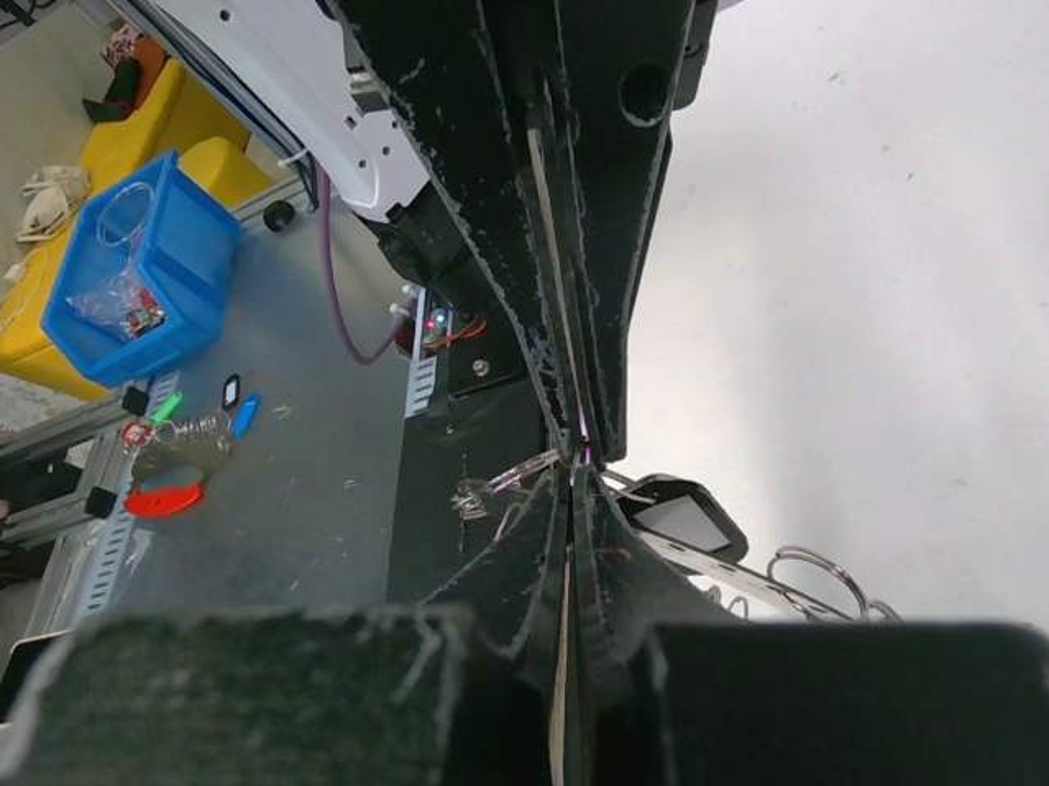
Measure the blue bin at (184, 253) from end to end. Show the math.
Physical span ≈ 24.4 cm
Opposite edges: (63, 352), (221, 206)
Apparent span = sqrt((221 - 63)^2 + (352 - 206)^2) = 215 px
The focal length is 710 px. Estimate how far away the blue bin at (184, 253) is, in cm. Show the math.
Distance = focal length * physical span / apparent span = 710 * 24.4 / 215 = 80.6 cm
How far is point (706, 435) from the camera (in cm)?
46.2
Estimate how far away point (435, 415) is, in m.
0.580
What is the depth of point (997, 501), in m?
0.367
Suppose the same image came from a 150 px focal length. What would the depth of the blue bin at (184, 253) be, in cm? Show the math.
Distance = focal length * physical span / apparent span = 150 * 24.4 / 215 = 17.0 cm
